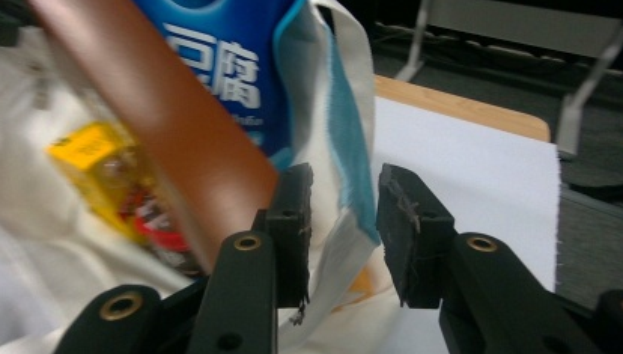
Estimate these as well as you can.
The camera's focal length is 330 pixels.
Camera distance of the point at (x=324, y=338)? The camera is 20.3 centimeters from the point at (x=324, y=338).
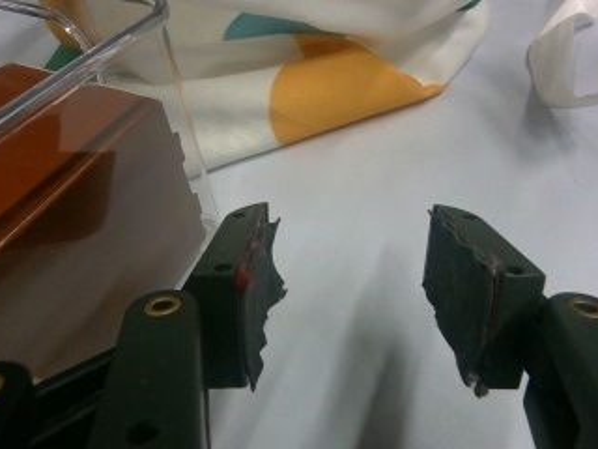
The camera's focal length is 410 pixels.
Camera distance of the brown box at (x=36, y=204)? The camera is 7.6 centimeters from the brown box at (x=36, y=204).
